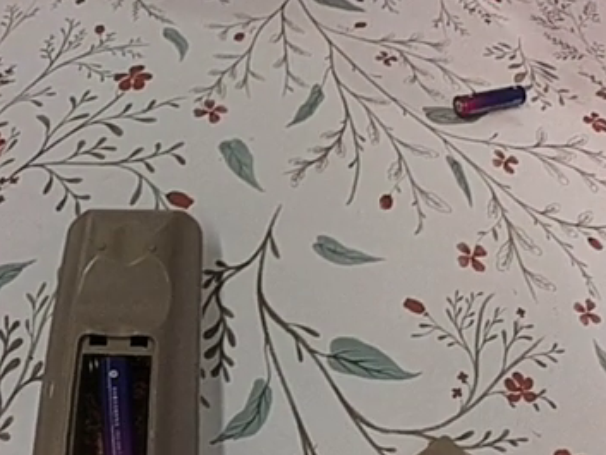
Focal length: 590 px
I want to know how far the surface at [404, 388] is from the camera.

0.193 m

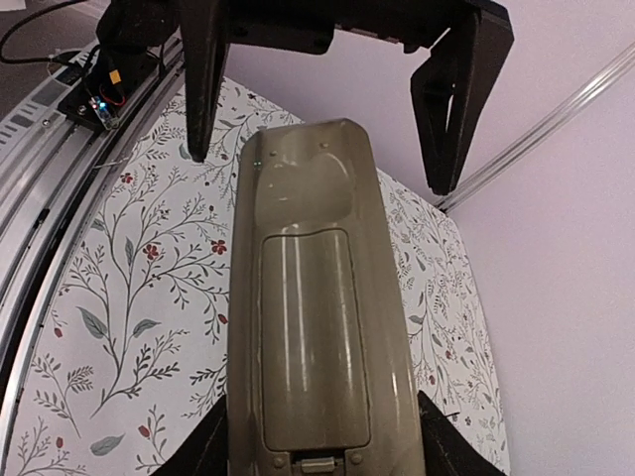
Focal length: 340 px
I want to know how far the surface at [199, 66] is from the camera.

0.098 m

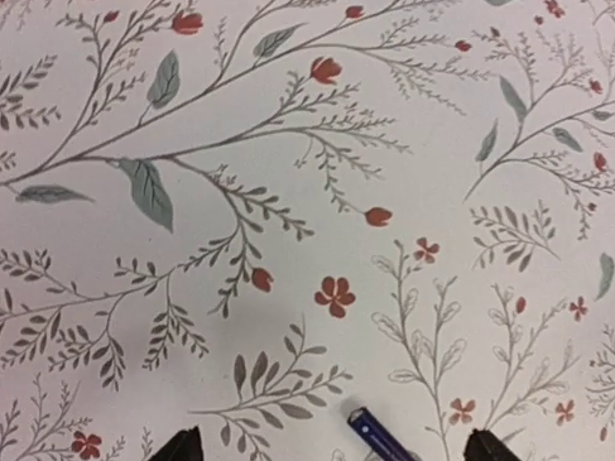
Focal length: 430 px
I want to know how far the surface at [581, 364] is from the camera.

0.185 m

